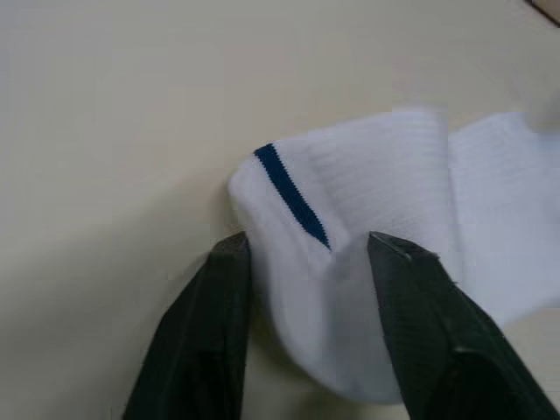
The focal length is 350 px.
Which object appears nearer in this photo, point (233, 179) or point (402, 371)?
point (402, 371)

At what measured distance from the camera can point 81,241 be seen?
0.10m

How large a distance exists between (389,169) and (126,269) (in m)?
0.08

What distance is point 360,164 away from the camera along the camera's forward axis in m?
0.11

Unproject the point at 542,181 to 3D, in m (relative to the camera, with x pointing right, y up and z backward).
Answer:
(0.111, 0.012, -0.144)

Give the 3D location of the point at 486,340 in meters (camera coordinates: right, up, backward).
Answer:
(0.036, -0.023, -0.059)

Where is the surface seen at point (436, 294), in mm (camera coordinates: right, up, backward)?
(30, -16, -66)

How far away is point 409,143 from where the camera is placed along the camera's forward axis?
0.12m

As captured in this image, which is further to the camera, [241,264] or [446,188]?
[446,188]

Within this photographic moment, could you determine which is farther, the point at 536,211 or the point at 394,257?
the point at 536,211

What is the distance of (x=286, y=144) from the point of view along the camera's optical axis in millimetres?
109

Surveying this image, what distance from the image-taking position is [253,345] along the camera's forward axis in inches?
3.43

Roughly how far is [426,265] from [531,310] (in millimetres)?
70

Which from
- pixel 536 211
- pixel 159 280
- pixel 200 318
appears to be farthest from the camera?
pixel 536 211

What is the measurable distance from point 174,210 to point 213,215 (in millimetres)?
12

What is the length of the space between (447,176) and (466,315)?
7.3 centimetres

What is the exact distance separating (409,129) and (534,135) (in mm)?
82

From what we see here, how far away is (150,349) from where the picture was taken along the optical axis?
2.42 inches

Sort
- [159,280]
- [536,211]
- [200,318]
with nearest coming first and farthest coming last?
[200,318]
[159,280]
[536,211]

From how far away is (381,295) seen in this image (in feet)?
0.28

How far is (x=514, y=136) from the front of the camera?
154mm

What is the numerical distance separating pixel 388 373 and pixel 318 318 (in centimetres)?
2.1

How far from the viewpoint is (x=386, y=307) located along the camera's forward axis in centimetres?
8.1
